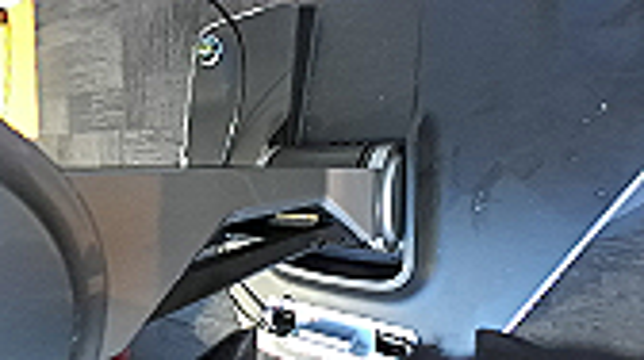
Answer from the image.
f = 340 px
Query: What's the depth of the point at [327, 174] in this frame (cm)?
Result: roughly 27 cm
Query: What's the depth of the point at [224, 262] in this frame (cm)?
Result: roughly 19 cm
Query: What's the depth of the point at [358, 189] in this frame (cm)?
Result: roughly 31 cm
Query: What's the depth of the point at [504, 63] in this frame (cm)?
Result: roughly 38 cm
